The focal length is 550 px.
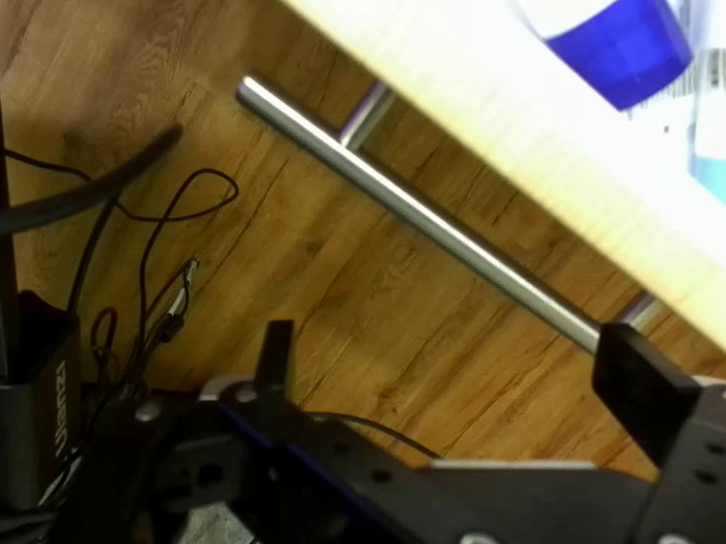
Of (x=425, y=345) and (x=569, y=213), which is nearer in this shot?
(x=569, y=213)

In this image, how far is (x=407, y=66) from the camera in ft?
0.439

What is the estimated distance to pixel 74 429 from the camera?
0.988ft

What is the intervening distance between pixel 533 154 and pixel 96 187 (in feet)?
0.637

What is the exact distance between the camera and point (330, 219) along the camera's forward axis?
95.1 cm

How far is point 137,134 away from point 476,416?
0.822 meters

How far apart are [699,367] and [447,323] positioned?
1.629ft

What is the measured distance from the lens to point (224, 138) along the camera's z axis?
889mm

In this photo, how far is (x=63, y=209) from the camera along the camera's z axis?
231 mm

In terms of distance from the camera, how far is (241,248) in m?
0.960

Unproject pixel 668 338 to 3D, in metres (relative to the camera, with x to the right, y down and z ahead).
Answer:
(0.572, 0.124, 1.058)

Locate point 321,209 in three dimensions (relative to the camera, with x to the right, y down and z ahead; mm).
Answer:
(-71, -106, 943)

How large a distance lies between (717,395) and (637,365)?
0.071 feet

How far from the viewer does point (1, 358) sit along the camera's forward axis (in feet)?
0.783

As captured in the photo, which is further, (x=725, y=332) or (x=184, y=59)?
(x=184, y=59)

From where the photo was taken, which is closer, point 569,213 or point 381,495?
point 381,495

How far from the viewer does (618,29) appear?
176 millimetres
